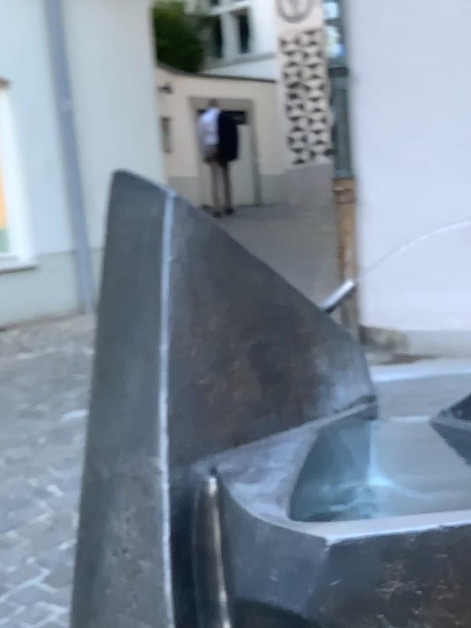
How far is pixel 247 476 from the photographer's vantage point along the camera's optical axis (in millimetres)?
1290

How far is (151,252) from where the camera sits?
1371mm

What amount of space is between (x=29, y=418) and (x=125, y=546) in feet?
10.0

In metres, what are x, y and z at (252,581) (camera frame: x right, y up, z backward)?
(0.02, -0.30, -1.05)

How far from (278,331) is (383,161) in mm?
3577

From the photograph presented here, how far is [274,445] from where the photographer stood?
1.40 metres

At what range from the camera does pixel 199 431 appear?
1355 millimetres

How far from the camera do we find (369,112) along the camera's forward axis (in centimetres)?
492

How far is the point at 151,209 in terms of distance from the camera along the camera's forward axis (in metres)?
1.38

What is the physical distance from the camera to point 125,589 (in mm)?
1271

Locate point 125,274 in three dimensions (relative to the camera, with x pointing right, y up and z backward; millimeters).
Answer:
(-155, 54, -1353)

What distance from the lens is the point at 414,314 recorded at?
4827 millimetres

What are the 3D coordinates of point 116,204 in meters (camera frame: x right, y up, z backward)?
(-0.17, 0.16, -1.40)

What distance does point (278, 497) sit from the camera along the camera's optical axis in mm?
1281
